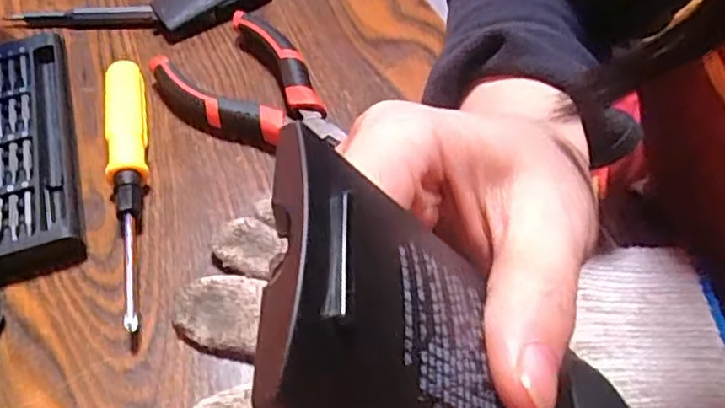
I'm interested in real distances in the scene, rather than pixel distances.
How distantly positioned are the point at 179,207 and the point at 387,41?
6.16 inches

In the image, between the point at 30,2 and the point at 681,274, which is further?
the point at 30,2

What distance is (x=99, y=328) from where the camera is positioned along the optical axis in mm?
265

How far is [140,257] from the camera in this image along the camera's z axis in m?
0.285

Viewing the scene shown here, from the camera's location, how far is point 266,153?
323mm

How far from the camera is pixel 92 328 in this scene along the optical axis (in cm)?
26.5

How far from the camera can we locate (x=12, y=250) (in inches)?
10.59

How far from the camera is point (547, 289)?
0.136 meters

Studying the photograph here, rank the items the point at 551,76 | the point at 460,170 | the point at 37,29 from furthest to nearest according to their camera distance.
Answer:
the point at 37,29 → the point at 551,76 → the point at 460,170

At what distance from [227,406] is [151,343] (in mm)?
46

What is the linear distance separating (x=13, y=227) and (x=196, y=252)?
3.33 inches

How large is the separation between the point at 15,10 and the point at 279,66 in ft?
0.619

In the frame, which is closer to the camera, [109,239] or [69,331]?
[69,331]

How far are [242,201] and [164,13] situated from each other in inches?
5.70

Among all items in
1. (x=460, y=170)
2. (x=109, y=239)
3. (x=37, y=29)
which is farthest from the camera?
(x=37, y=29)

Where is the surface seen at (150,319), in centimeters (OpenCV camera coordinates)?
(-9.0, 4.9, 26.7)

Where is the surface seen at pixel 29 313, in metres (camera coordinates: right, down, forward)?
(-0.144, 0.047, 0.268)

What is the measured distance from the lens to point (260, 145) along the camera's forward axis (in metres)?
0.323

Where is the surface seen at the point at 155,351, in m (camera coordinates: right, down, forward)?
(-0.085, 0.060, 0.259)

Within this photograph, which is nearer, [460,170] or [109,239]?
[460,170]

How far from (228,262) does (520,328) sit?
0.170 metres

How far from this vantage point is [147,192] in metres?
0.307

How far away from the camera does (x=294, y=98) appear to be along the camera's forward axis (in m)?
0.324
